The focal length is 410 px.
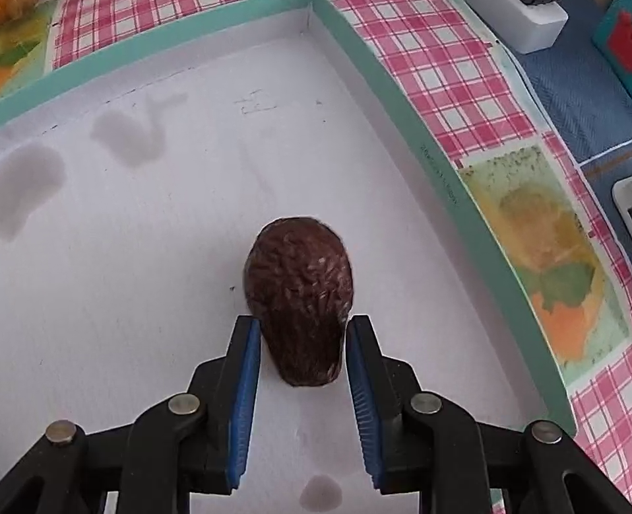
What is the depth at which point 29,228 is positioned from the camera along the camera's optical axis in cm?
15.2

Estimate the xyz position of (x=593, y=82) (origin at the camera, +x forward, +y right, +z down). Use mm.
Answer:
(211, 193, -114)

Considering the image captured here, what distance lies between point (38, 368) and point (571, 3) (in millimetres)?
448

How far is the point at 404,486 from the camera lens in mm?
68

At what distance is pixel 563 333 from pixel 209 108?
0.637 ft

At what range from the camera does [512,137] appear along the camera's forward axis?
0.619 feet

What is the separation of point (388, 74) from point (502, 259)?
0.087 m

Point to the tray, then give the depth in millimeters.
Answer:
(406, 114), 153 millimeters

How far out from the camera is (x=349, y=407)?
0.466 ft

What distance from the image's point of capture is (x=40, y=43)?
0.188 m

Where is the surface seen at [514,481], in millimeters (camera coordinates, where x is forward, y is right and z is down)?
(66, 40, 46)

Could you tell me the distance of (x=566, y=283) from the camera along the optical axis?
0.166 m

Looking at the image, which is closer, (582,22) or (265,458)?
(265,458)

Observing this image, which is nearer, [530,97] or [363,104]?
[363,104]

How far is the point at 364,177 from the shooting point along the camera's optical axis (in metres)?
0.170

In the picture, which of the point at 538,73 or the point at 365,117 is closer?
the point at 365,117

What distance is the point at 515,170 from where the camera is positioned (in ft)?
0.598

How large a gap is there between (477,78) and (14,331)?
26.4 centimetres
